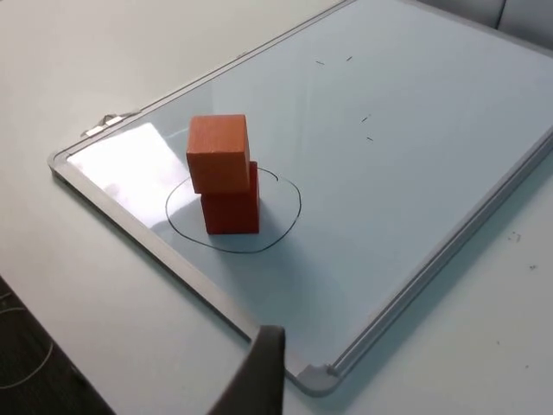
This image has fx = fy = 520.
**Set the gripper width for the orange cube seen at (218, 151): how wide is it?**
5.1 cm

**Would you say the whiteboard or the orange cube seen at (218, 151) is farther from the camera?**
The whiteboard

